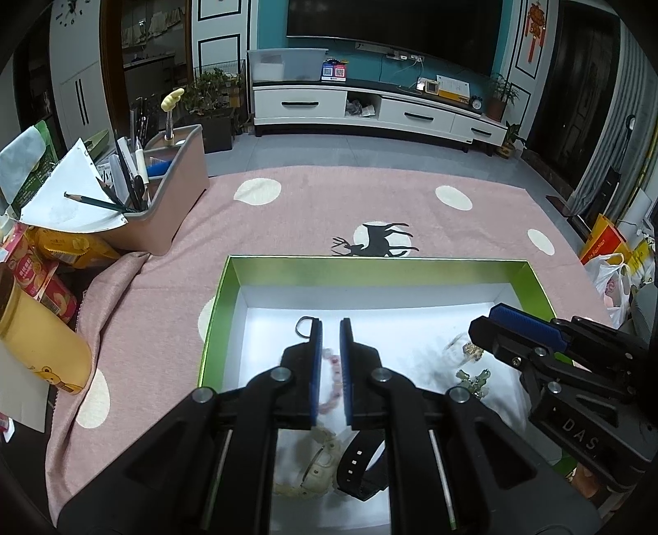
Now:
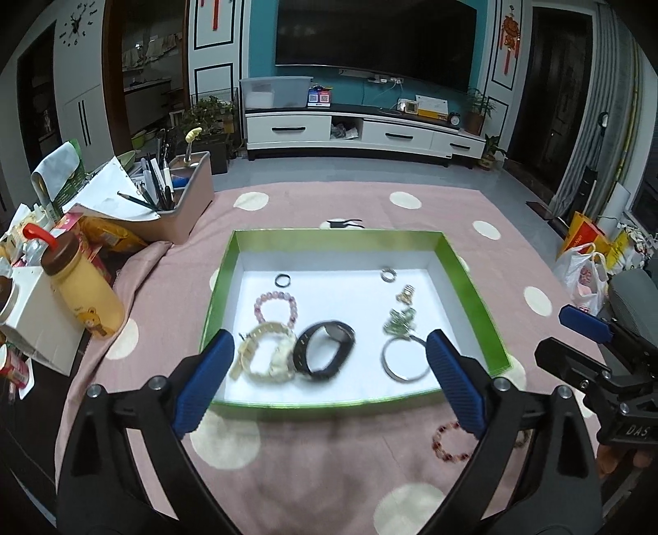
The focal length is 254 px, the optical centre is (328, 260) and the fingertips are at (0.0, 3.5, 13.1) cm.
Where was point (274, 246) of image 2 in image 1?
[292, 279]
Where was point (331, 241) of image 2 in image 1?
[375, 272]
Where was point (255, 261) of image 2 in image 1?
[264, 298]
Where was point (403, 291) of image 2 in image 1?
[471, 340]
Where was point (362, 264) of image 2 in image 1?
[421, 300]
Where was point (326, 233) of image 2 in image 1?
[370, 262]
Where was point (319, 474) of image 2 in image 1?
out of view
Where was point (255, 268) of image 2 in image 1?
[264, 306]
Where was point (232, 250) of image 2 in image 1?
[230, 283]
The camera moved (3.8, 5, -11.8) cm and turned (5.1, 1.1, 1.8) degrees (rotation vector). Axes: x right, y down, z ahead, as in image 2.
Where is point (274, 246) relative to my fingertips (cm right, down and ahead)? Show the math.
Same point in image 1: (292, 279)
Lens distortion: small
Without the rotation = (292, 279) rotated by (-5.1, -1.1, -1.8) degrees = (288, 303)
Shift in y = 303 - 246 = 57 px
Pixels from centre = 303 - 260 = 43 px
Depth = (focal length * move down - pixels from centre * move ahead) / shift = (254 * 5 - 43 * (-11.8)) / 57 = (1270 - (-507.4)) / 57 = 1777.4 / 57 = 31.2 cm
Right of the camera: about -6.8 cm
Down from the camera: about -1.8 cm
Offset = (right, down, depth) - fingertips = (-6.8, -1.8, 31.2) - (0.0, 3.5, 13.1) = (-6.8, -5.3, 18.1) cm
Would closing now pinch that exact spot? no
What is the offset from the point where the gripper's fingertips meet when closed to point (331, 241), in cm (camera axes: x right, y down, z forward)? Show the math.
Same point in image 1: (375, 272)
Lens distortion: small
Without the rotation = (375, 272) rotated by (-5.1, -1.1, -1.8) degrees = (371, 293)
Shift in y = 293 - 241 = 52 px
Pixels from centre = 293 - 260 = 33 px
Depth = (focal length * move down - pixels from centre * move ahead) / shift = (254 * 5 - 33 * (-11.8)) / 52 = (1270 - (-389.4)) / 52 = 1659.4 / 52 = 31.9 cm
Right of the camera = (x - centre x) * depth / focal length = (331 - 328) * 31.9 / 254 = 0.4 cm
Down from the camera = (y - centre y) * depth / focal length = (241 - 260) * 31.9 / 254 = -2.4 cm
Offset = (right, down, depth) - fingertips = (0.4, -2.4, 31.9) - (0.0, 3.5, 13.1) = (0.4, -5.9, 18.8) cm
Would closing now pinch that exact spot? no
